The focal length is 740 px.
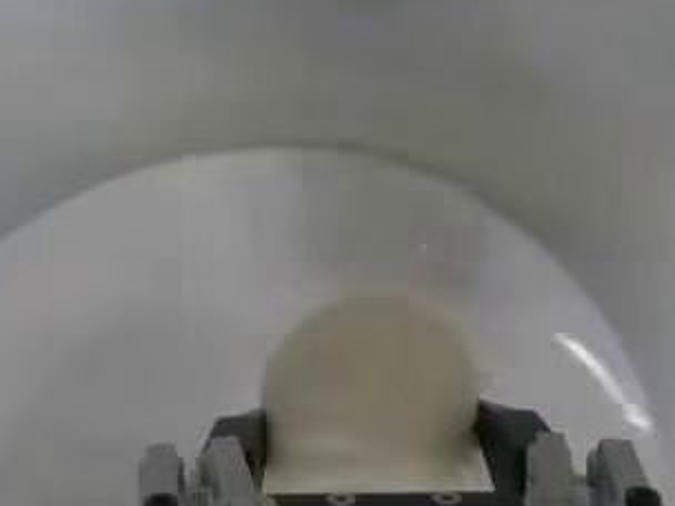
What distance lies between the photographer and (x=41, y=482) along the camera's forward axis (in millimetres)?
253

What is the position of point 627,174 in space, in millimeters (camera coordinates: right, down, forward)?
(126, -34, 318)

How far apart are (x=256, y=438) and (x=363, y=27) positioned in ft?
0.541

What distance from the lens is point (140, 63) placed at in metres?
0.269

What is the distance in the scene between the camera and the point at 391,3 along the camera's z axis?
0.293 metres

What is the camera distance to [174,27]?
0.893ft

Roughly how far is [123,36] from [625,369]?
234 millimetres

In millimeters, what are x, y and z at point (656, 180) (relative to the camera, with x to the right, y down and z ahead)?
(140, -32, 321)

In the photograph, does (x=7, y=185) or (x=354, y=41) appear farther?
(x=354, y=41)

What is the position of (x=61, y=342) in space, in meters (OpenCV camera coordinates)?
(-0.095, 0.031, 0.253)

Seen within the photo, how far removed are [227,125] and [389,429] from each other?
0.126 metres

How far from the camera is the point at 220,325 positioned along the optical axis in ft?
0.876

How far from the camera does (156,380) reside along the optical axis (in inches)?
10.36

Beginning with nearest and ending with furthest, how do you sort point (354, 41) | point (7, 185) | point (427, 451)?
point (427, 451) < point (7, 185) < point (354, 41)

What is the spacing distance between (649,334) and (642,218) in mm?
50

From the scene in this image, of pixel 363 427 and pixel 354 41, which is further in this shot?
pixel 354 41

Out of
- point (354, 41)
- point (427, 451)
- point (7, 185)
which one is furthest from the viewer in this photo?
point (354, 41)

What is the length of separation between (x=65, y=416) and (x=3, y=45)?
131 mm

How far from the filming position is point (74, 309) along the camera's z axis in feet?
0.826

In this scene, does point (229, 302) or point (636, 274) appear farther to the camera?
point (636, 274)

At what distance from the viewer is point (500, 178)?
0.302 m

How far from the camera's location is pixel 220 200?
25.7 cm

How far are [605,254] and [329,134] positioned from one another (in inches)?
5.11
